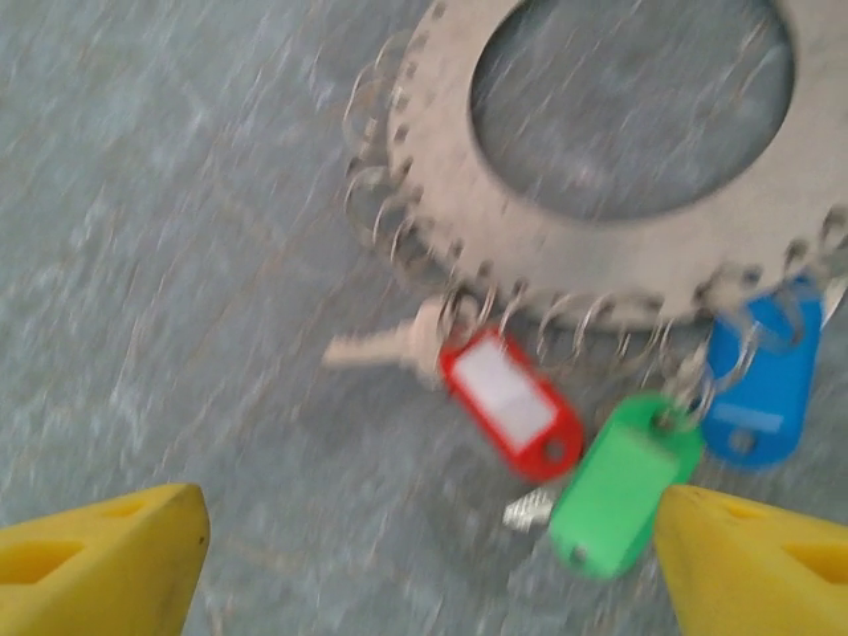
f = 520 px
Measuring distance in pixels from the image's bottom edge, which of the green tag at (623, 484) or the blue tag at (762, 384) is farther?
the blue tag

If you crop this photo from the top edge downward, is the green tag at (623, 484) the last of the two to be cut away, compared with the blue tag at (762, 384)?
yes

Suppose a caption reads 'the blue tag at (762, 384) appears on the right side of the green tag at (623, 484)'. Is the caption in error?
no

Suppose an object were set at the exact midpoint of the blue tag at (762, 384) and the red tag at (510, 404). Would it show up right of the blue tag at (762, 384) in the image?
no

